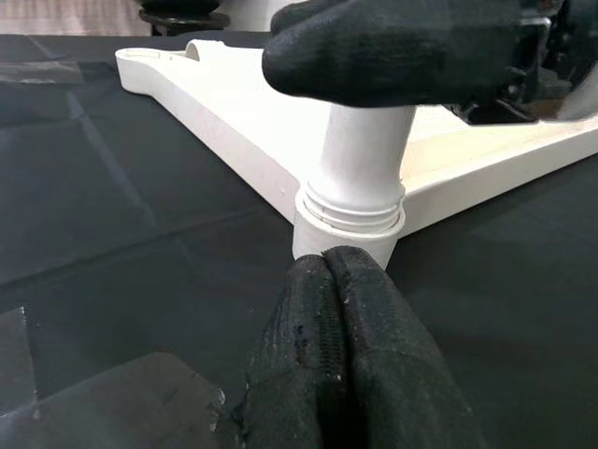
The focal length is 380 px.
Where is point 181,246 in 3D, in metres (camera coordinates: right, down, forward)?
(-0.058, 0.010, 0.197)

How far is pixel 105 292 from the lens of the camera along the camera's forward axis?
0.17 meters

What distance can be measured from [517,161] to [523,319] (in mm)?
122

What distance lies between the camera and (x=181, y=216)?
0.714 ft

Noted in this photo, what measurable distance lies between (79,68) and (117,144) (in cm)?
20.1

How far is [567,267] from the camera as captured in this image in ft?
0.73

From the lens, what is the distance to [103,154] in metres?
0.27

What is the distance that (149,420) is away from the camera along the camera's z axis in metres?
0.12

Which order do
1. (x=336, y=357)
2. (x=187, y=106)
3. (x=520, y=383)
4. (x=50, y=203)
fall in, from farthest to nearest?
1. (x=187, y=106)
2. (x=50, y=203)
3. (x=520, y=383)
4. (x=336, y=357)

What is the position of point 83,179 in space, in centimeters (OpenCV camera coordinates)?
(-13.1, -3.0, 23.9)

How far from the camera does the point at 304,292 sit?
0.234 ft

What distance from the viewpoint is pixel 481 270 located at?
0.683 ft

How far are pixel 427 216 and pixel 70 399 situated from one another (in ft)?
0.61

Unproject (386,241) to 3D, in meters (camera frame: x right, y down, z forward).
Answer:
(0.037, 0.006, 0.160)

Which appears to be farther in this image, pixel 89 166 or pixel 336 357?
pixel 89 166

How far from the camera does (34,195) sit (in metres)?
0.22

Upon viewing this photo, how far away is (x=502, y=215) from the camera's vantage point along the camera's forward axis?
0.26 metres

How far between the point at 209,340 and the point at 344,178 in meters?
0.08

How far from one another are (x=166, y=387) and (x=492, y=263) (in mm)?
178

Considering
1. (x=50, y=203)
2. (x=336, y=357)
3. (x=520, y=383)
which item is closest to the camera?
(x=336, y=357)

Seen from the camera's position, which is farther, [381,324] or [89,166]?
[89,166]

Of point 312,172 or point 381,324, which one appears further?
point 312,172
